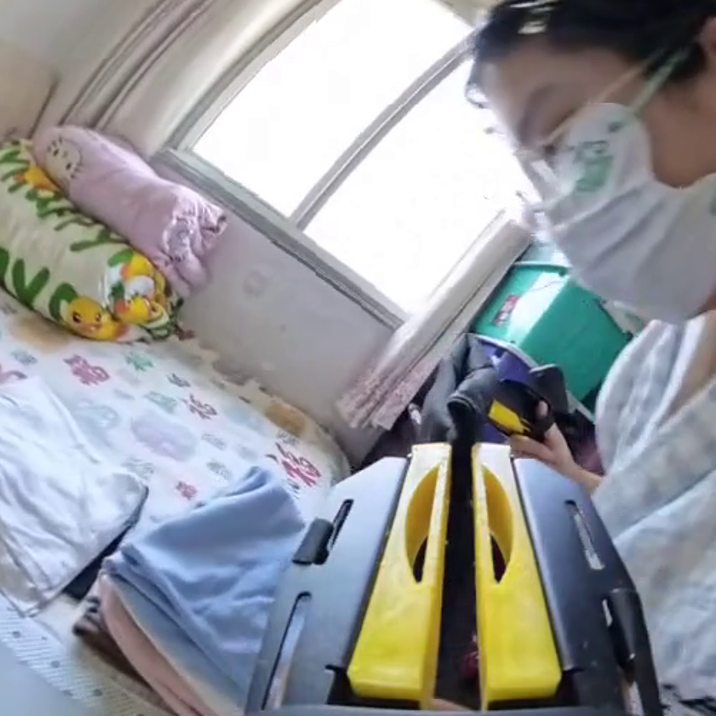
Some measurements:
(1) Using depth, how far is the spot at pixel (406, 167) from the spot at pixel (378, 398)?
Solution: Around 1.15 m.
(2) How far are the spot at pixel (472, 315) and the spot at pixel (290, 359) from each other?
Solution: Around 0.85 m.
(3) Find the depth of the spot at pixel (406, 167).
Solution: Around 1.92 m.
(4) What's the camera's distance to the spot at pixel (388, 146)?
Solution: Around 1.91 m.
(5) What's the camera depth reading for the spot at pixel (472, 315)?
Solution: Around 1.75 m.
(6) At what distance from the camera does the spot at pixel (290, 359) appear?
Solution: Around 1.88 m.
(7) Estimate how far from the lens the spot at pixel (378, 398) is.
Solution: Around 1.71 m.
